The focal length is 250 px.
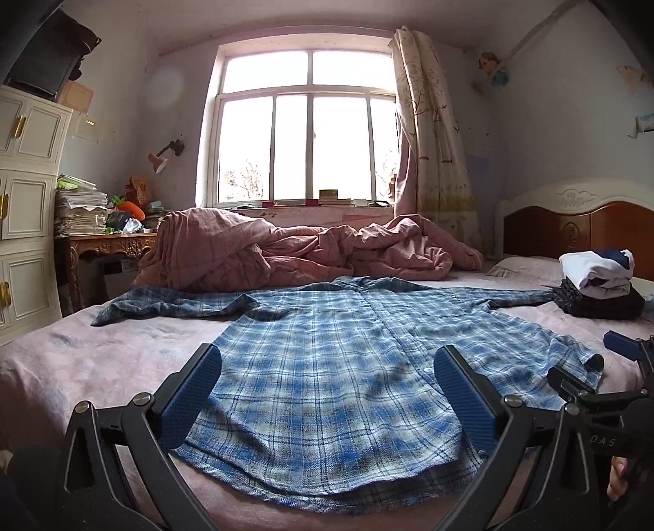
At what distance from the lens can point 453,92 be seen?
4.732ft

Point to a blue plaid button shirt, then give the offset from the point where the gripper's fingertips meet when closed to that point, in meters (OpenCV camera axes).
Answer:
(327, 367), offset (0.003, 0.087, 0.176)

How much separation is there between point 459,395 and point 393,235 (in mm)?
1035

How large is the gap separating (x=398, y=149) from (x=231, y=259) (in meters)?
1.484

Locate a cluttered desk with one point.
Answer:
(101,241)

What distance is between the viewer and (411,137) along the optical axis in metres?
1.361

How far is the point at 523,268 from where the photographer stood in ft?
2.891

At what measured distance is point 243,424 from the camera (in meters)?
0.184

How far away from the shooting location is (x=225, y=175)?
1.695 meters

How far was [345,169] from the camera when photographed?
5.582 ft

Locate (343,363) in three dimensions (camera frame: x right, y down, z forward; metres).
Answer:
(0.024, 0.119, 0.313)

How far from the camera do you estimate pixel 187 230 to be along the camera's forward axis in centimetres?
63.9

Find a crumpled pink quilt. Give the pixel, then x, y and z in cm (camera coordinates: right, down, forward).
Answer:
(306,253), at (-7.1, -7.5, 98.1)

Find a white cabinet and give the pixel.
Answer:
[25, 204]

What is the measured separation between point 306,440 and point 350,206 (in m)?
1.503

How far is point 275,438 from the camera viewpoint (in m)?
0.179

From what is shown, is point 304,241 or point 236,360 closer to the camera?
point 236,360

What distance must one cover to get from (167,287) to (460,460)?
2.387ft

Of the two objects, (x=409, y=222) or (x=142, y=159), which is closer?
(x=409, y=222)

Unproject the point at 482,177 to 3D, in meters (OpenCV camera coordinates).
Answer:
(1.199, -0.719, 1.535)

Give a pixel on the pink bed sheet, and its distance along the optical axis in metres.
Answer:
(123, 346), 0.294 metres
